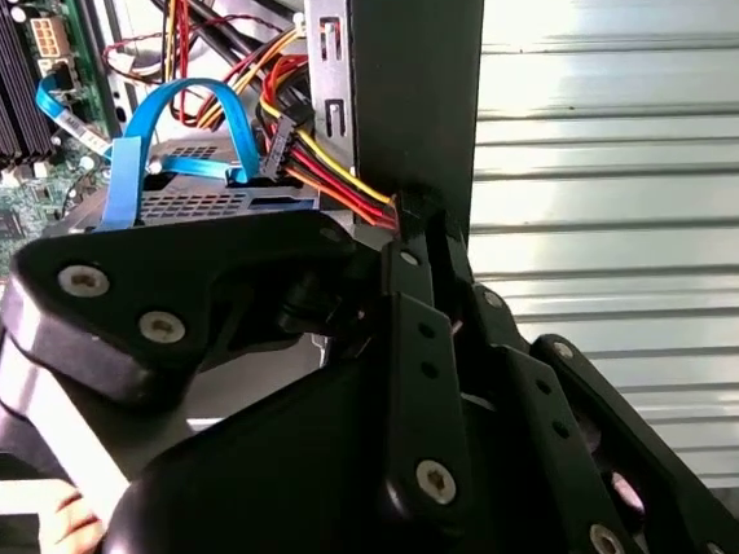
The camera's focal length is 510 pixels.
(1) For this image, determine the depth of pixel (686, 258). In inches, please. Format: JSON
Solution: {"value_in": 14.6}
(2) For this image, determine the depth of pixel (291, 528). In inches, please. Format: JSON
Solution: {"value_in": 2.4}
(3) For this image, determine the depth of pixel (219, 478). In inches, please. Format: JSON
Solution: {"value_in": 2.4}
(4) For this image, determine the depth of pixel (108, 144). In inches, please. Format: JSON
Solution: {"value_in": 10.2}
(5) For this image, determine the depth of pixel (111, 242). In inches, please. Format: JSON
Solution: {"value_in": 3.2}
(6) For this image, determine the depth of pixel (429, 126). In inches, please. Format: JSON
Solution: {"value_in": 5.9}
